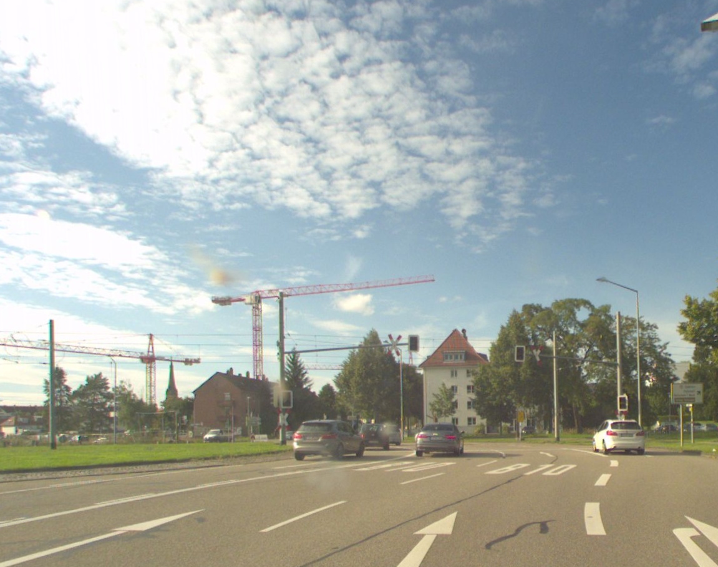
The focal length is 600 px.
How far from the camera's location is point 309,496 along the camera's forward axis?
1213 centimetres

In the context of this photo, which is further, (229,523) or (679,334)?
(679,334)

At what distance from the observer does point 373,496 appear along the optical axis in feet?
38.7

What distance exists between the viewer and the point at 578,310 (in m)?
56.9

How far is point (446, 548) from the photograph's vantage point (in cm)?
663

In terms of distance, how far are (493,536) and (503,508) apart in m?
2.57

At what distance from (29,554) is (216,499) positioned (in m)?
4.74

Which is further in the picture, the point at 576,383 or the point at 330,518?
the point at 576,383

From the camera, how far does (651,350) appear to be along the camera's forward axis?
60.5 metres

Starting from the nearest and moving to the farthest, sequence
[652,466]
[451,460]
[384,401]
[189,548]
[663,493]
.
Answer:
1. [189,548]
2. [663,493]
3. [652,466]
4. [451,460]
5. [384,401]

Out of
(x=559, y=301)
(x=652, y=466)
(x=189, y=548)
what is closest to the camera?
(x=189, y=548)

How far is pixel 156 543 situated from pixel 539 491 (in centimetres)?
735

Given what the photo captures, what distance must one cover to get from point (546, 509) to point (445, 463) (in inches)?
452

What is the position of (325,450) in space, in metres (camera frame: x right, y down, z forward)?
(-1.19, 6.04, 22.45)

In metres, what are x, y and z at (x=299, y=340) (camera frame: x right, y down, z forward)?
(-3.14, 3.27, 35.58)

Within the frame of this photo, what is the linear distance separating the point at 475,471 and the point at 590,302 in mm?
45568

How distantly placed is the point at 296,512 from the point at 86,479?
31.8 feet

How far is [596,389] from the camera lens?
6551 cm

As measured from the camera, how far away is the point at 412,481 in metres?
14.4

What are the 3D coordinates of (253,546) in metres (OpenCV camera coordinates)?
(-1.28, 3.13, 7.28)

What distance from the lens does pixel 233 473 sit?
60.7 feet

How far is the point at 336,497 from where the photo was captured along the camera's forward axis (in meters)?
11.9
